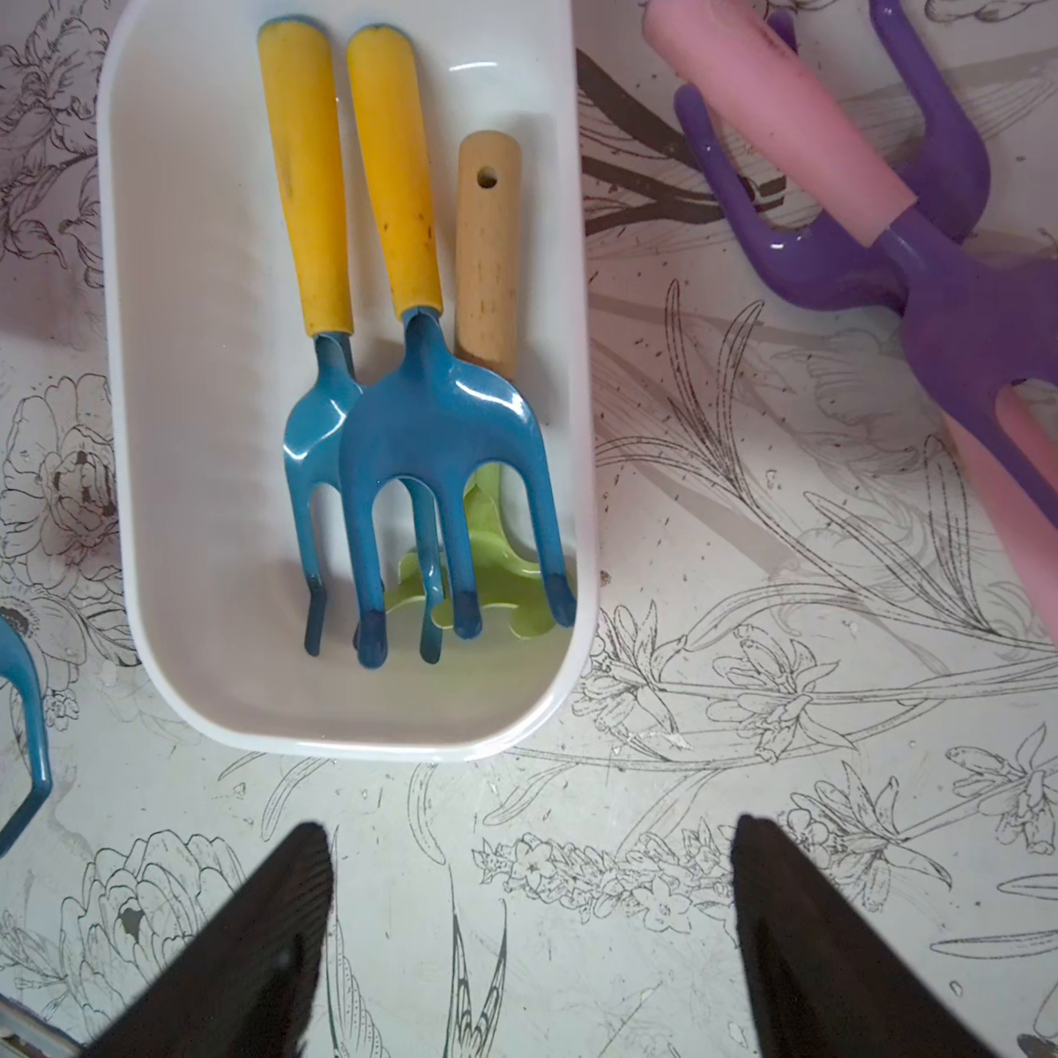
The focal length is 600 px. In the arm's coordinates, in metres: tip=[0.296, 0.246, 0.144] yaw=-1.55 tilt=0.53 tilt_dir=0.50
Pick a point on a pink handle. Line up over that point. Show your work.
Pink handle: at (714, 38)
Spot straight below the gripper: (628, 665)
Gap right in the picture ~ 0.030 m
Gap up in the picture ~ 0.186 m
Picture right, in the arm's axes = (cos(yaw), sin(yaw)) = (cos(-1.55), sin(-1.55)) = (0.021, -1.000)
Picture up, in the arm's axes = (-sin(yaw), cos(yaw)) = (1.000, 0.021)
Move = gap right * picture right + gap up * picture up = 0.030 * (0.021, -1.000) + 0.186 * (1.000, 0.021) = (0.187, -0.026) m
New position = tip + move = (0.296, 0.246) + (0.187, -0.026) = (0.483, 0.220) m
Distance to move = sqrt(0.187**2 + (-0.026)**2) = 0.189 m
Lined up already (within 0.02 m)? 0.189 >= 0.02, so no
